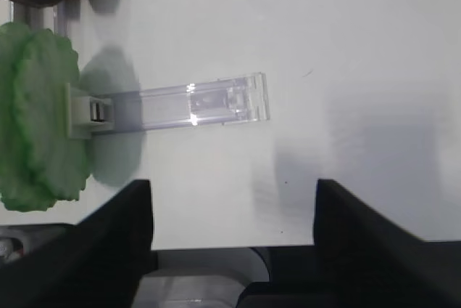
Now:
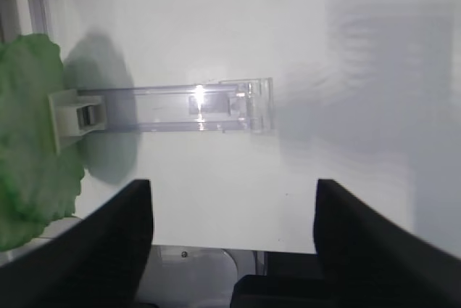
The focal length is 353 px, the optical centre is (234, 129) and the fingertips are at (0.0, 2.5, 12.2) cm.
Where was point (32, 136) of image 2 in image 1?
[49, 111]
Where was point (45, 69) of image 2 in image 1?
[65, 63]
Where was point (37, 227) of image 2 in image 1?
[43, 201]
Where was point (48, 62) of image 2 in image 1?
[68, 60]
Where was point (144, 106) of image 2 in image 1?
[149, 107]
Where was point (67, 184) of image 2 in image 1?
[73, 173]
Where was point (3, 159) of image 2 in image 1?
[23, 110]
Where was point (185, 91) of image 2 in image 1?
[187, 90]
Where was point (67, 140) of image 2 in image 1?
[78, 131]
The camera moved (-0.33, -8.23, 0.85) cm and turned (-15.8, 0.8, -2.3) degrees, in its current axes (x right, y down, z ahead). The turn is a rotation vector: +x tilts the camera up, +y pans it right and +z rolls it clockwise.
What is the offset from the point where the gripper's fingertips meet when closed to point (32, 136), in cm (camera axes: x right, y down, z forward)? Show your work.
Same point in image 1: (49, 111)
Lens distortion: small
Without the rotation = (49, 111) rotated by (15.8, -0.8, 2.3) degrees = (35, 1)
Shift in y = 1 - 136 = -135 px
Pixels from centre = 1 - 129 = -128 px
Depth = (focal length * move down - pixels from centre * move ahead) / shift = (353 * (-8.23) - (-128) * 0.85) / (-135) = (-2905.19 - (-108.8)) / (-135) = -2796.39 / (-135) = 20.7 cm
Right of the camera = (x - centre x) * depth / focal length = (32 - 234) * 20.7 / 353 = -11.8 cm
Down from the camera = (y - centre y) * depth / focal length = (136 - 129) * 20.7 / 353 = 0.4 cm
Offset = (right, down, depth) - fingertips = (-11.8, 0.4, 20.7) - (0.0, 2.5, 12.2) = (-11.8, -2.1, 8.5) cm
Would the fingertips close on that exact spot? no
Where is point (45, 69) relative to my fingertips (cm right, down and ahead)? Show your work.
Same point in image 1: (65, 63)
Lens distortion: small
Without the rotation = (65, 63) rotated by (15.8, -0.8, 2.3) degrees = (47, -55)
Shift in y = -55 - 69 = -124 px
Pixels from centre = -55 - 129 = -184 px
Depth = (focal length * move down - pixels from centre * move ahead) / shift = (353 * (-8.23) - (-184) * 0.85) / (-124) = (-2905.19 - (-156.4)) / (-124) = -2748.79 / (-124) = 22.2 cm
Right of the camera ≈ -11.7 cm
Down from the camera ≈ -3.8 cm
Offset = (right, down, depth) - fingertips = (-11.7, -3.8, 22.2) - (0.0, 2.5, 12.2) = (-11.7, -6.3, 10.0) cm
Would the fingertips close on that exact spot? no
